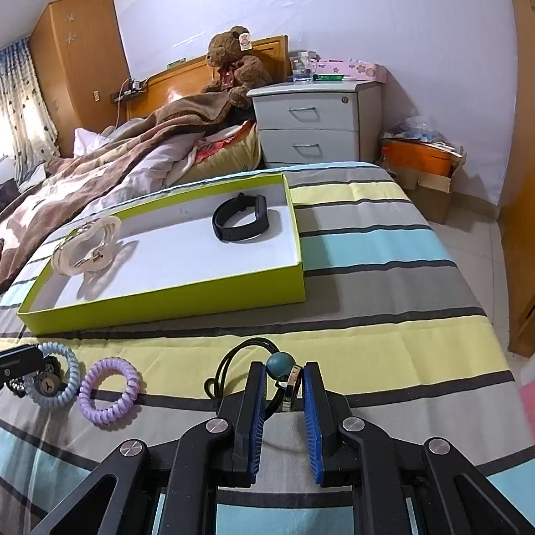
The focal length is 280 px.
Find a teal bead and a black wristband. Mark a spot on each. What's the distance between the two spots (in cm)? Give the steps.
Teal bead: pixel (279, 366), depth ≈ 12.0 cm
Black wristband: pixel (234, 205), depth ≈ 27.3 cm
Offset in the image plane ≈ 13.5 cm
Depth offset = 27.3 - 12.0 = 15.3 cm
Distance = √(offset in the image plane² + depth offset²) = √(13.5² + 15.3²) = 20.4 cm
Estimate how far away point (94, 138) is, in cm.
136.4
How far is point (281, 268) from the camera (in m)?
0.17
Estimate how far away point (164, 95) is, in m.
1.39
